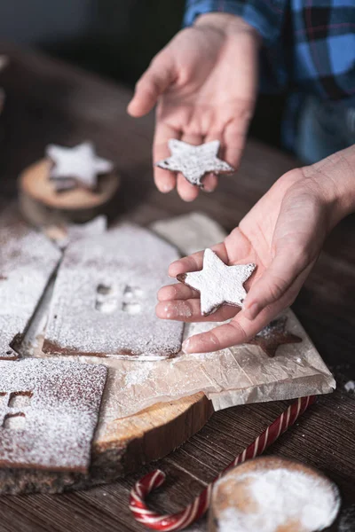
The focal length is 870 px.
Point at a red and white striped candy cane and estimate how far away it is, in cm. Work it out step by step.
Position in the image: (206, 493)
Endpoints: (138, 521), (314, 399)
Size in the image = sqrt((314 - 138)**2 + (521 - 399)**2) = 214 px
True size ~ 16.8 cm
Depth = focal length * true size / size in the image = 870 * 16.8 / 214 = 68.3 cm
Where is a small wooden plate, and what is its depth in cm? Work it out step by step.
Position in the image: (61, 201)
Endpoints: (19, 195), (111, 199)
Size in the image = sqrt((111 - 19)**2 + (199 - 195)**2) = 92 px
True size ~ 9.9 cm
Depth = focal length * true size / size in the image = 870 * 9.9 / 92 = 93.6 cm
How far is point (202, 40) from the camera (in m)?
0.906
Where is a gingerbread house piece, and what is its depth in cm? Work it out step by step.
Position in the image: (113, 297)
Endpoints: (86, 354), (145, 230)
Size in the image = sqrt((145 - 86)**2 + (354 - 230)**2) = 137 px
True size ~ 12.6 cm
Depth = focal length * true size / size in the image = 870 * 12.6 / 137 = 80.0 cm
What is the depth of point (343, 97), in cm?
96.0
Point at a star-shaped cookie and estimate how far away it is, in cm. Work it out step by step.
Position in the image: (218, 283)
Endpoints: (178, 280), (248, 277)
Size in the image = sqrt((248 - 178)**2 + (280 - 277)**2) = 70 px
True size ~ 5.9 cm
Depth = focal length * true size / size in the image = 870 * 5.9 / 70 = 73.3 cm
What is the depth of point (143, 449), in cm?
70.2
